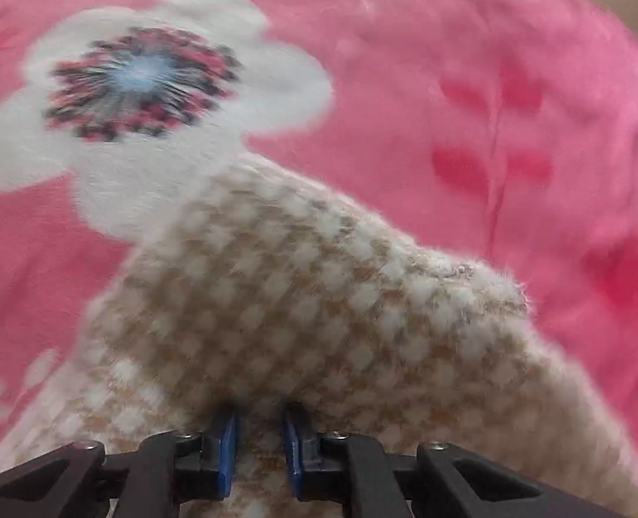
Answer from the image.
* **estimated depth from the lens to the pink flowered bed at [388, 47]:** 14 inches
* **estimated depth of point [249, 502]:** 5 inches
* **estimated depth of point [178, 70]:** 12 inches
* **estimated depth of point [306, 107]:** 12 inches
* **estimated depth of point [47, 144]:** 10 inches
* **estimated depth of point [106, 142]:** 10 inches
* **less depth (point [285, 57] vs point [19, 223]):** Point [19, 223]
